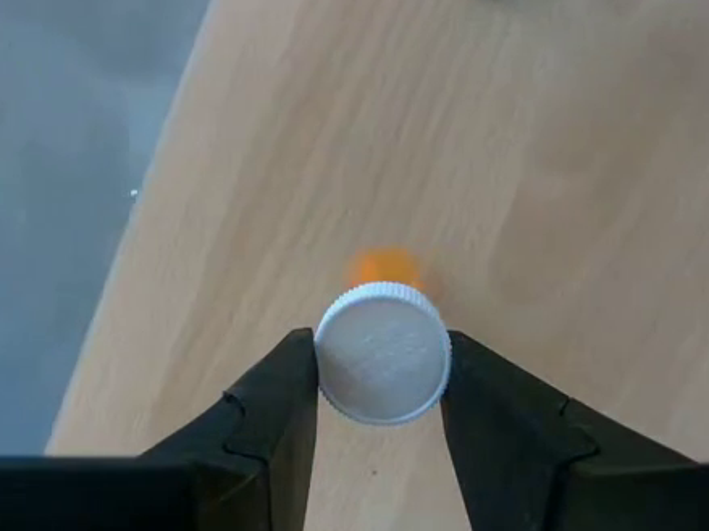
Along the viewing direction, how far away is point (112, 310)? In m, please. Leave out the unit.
0.174

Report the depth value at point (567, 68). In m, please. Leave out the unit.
0.159

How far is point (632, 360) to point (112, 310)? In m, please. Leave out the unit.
0.165

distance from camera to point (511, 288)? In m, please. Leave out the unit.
0.159

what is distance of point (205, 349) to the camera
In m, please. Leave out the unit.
0.171

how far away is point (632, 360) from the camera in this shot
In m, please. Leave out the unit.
0.154

